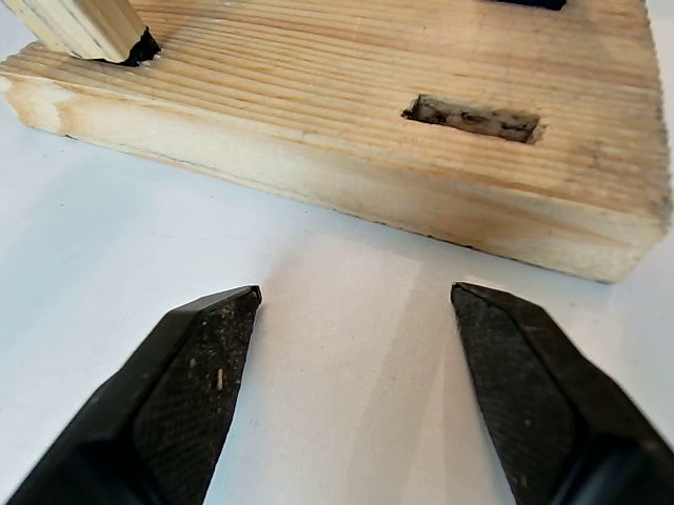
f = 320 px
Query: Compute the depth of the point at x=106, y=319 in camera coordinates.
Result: From the viewpoint of this photo, the point at x=106, y=319 is 4 inches away.
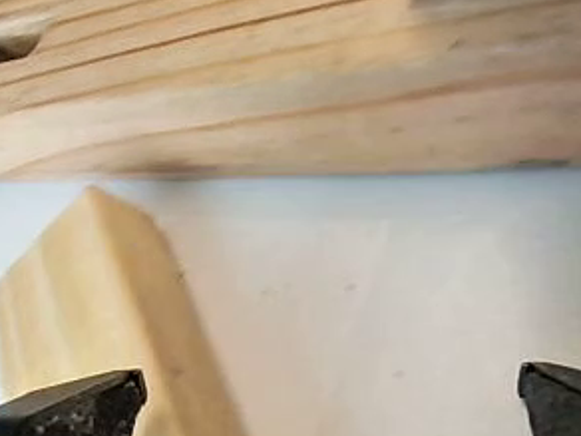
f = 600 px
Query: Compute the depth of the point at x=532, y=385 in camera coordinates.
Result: From the viewpoint of this photo, the point at x=532, y=385 is 3 inches away.
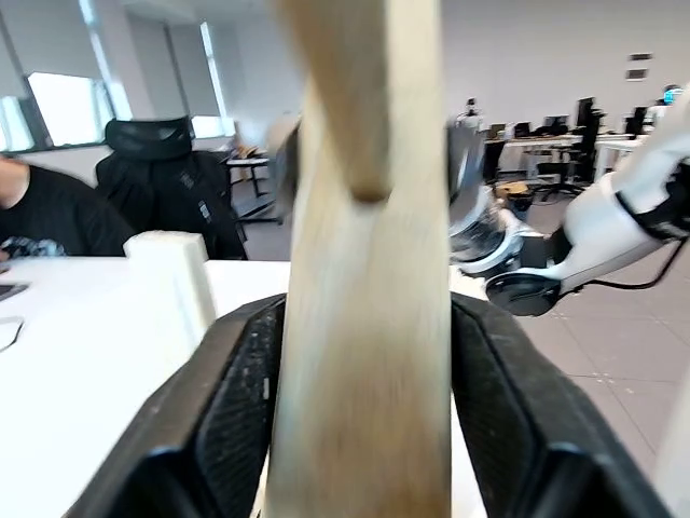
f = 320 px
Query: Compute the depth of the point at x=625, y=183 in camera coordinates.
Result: From the viewpoint of this photo, the point at x=625, y=183 is 10 inches away.
